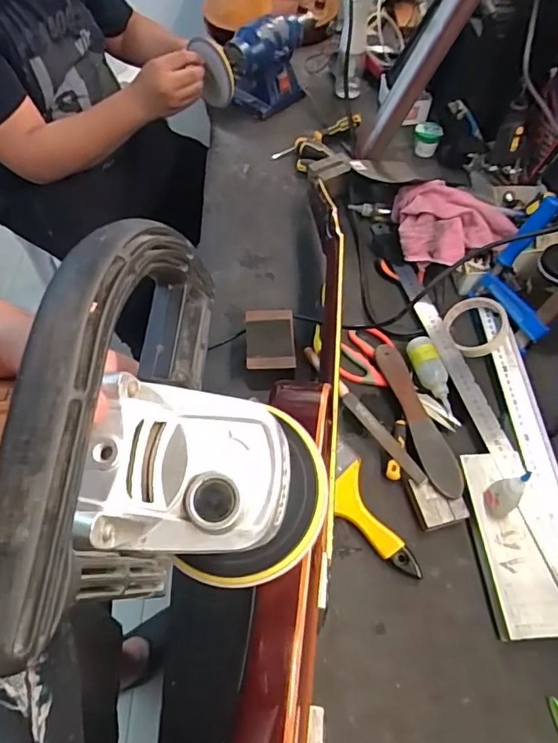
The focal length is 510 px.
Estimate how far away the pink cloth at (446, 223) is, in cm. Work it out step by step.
Opposite edges: (397, 228), (517, 228)
True size ≈ 18.0 cm
Size in pixels = 517 − 397 = 120 px
Depth = focal length × true size / size in pixels = 510 × 18.0 / 120 = 76.5 cm
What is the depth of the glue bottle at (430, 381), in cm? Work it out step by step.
Opposite edges: (416, 337), (457, 426)
True size ≈ 13.3 cm
Size in pixels = √((457 − 416)² + (426 − 337)²) = 98 px
Depth = focal length × true size / size in pixels = 510 × 13.3 / 98 = 69.2 cm
